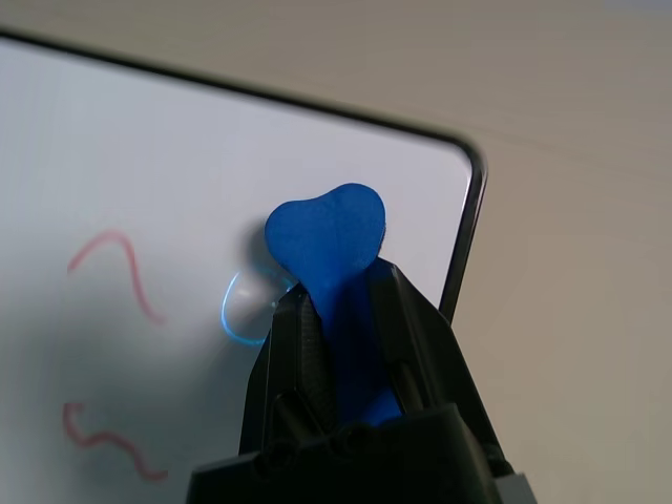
i need the depth for the bright-blue eraser near column 327, row 236
Measure in mm. No need to be exact. Just the number.
129
depth check: the surface at column 201, row 155 vs the surface at column 295, row 232, which is farther
surface at column 201, row 155
Compared with the surface at column 272, row 428, is the surface at column 153, row 134 farther from the camera?
Yep
Give the depth of the surface at column 26, row 16 relative to the camera. Measure in mm. No need to be exact. Just the number.
165
